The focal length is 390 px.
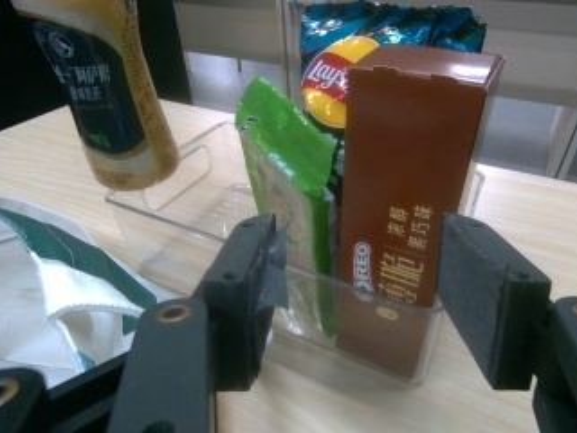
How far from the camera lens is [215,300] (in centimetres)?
7.1

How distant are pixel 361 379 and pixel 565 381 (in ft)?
0.686

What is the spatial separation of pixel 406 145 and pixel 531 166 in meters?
1.731

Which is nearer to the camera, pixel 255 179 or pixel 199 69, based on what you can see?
pixel 255 179

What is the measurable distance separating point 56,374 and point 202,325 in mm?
257

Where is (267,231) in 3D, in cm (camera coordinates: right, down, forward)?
(-0.5, 0.4, 9.1)

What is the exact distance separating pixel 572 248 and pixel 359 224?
0.856 ft

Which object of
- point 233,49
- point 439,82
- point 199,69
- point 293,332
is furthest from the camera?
point 199,69

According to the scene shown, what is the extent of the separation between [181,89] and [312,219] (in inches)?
57.36

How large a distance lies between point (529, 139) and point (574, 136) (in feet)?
1.531

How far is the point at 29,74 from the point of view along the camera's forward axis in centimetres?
132.3

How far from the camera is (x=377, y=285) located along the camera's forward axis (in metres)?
0.209

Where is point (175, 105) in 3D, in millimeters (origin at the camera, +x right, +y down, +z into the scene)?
(-180, -179, 651)

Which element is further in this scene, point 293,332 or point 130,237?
point 130,237

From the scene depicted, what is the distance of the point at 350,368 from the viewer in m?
0.260

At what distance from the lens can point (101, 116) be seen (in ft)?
0.798

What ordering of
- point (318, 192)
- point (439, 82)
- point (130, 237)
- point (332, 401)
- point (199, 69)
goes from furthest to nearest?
1. point (199, 69)
2. point (130, 237)
3. point (332, 401)
4. point (318, 192)
5. point (439, 82)

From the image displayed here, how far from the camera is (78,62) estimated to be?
22.4cm

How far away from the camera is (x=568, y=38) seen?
1170 millimetres

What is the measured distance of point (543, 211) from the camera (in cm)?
37.4

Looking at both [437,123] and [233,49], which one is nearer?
[437,123]

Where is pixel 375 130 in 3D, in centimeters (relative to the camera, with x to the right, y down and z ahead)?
(3.7, -3.6, 16.1)

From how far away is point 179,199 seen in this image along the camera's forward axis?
0.388m
